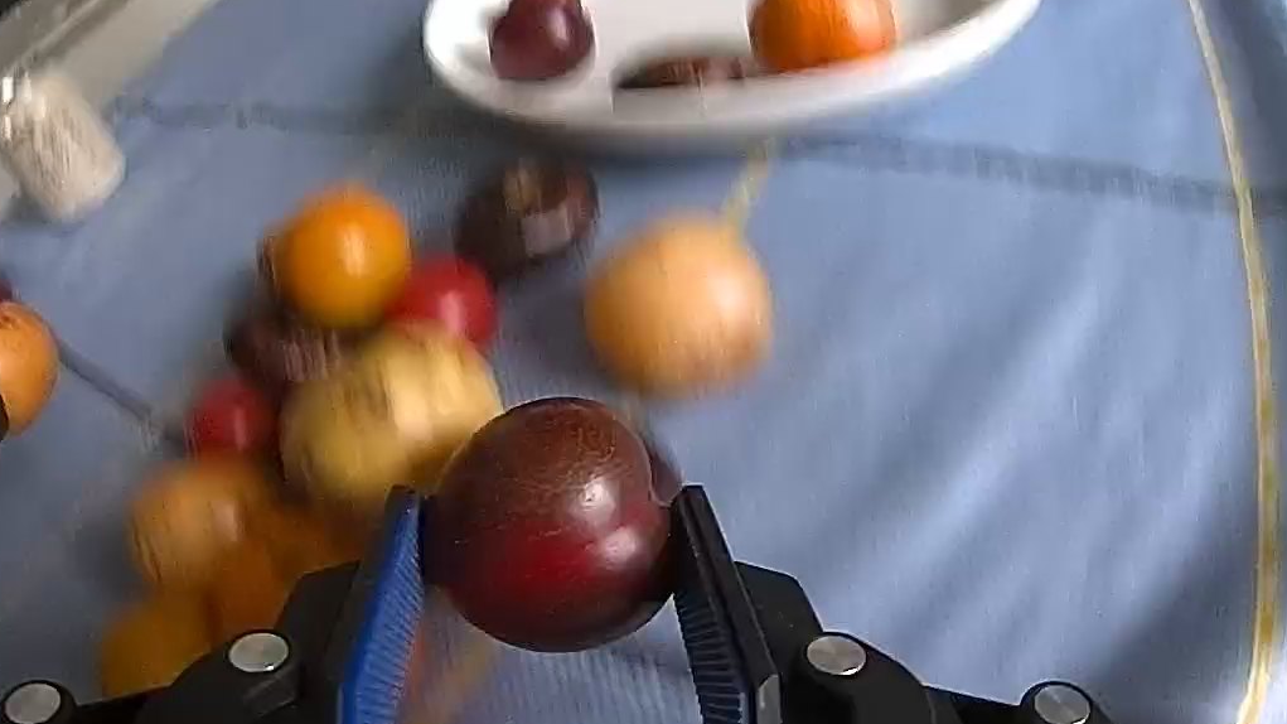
A curtain drawn sideways across the camera's view hides the dark wrinkled fruit seen at <535, 211> sooner than the orange seen at <822, 11>. Was it drawn from the left or right? Answer: left
Of the two ends of the x-interval covering the orange seen at <822, 11> and the dark wrinkled fruit seen at <535, 211>, which, left or right, is set by the orange seen at <822, 11>? Answer: right
Starting a slow upward pan at the bottom of the picture, which would a viewer see before the other: the dark wrinkled fruit seen at <535, 211> or the orange seen at <822, 11>? Answer: the dark wrinkled fruit
